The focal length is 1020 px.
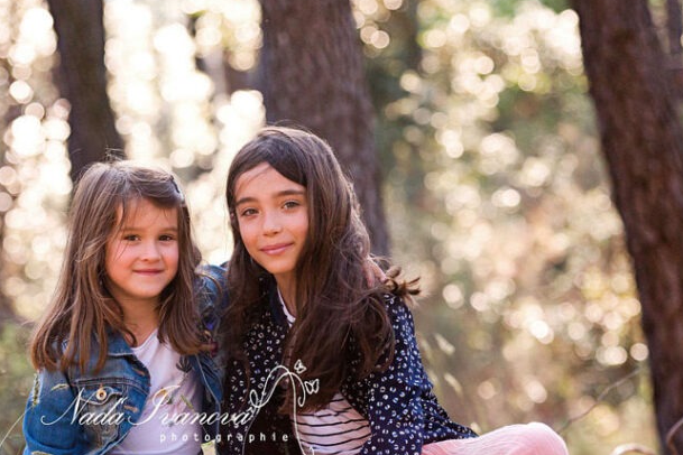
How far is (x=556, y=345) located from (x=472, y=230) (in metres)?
3.08

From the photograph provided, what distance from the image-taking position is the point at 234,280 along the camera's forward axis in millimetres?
3193

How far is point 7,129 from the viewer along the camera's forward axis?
11.5 m

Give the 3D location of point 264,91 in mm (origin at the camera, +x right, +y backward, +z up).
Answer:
(-339, -4444, 594)

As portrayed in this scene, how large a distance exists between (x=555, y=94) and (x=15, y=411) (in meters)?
10.7

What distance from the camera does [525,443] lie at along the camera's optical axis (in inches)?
110

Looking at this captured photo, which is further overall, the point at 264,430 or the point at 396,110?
the point at 396,110

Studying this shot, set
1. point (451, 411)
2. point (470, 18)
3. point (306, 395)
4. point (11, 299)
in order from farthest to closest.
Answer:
point (470, 18) → point (11, 299) → point (451, 411) → point (306, 395)

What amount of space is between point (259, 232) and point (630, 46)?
2.98m

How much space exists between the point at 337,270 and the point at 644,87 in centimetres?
283

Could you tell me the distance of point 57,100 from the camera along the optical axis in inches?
460

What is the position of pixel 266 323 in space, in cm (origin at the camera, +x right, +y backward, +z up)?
(-23, -312, -30)

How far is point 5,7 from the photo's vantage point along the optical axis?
11.9 m

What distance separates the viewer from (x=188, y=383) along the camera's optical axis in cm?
311

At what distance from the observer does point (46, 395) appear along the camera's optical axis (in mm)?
2936

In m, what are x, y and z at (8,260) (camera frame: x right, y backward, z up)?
(-3.92, -11.72, -0.39)

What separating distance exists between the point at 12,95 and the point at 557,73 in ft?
24.8

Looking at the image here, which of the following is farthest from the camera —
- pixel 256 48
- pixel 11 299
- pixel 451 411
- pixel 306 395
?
pixel 11 299

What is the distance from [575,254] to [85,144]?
878 centimetres

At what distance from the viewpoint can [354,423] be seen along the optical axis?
3088 mm

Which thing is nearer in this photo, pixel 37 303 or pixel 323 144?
pixel 323 144

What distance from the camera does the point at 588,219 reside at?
1332cm

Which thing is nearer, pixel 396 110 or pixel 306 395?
pixel 306 395
